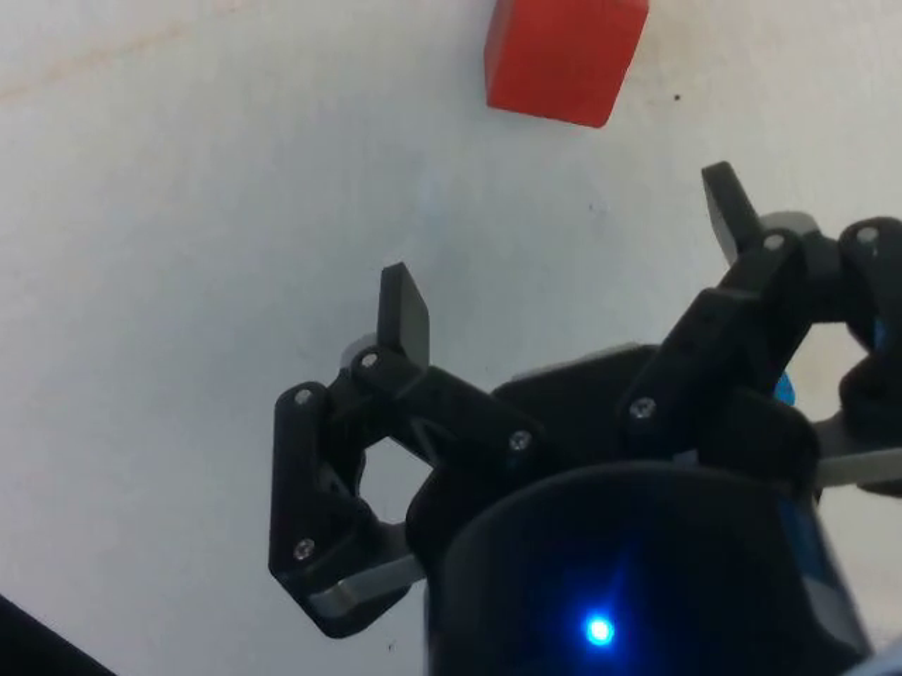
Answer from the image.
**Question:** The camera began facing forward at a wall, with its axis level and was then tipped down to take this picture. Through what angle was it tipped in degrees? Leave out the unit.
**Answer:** 49

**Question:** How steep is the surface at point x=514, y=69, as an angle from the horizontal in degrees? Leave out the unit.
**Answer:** 5

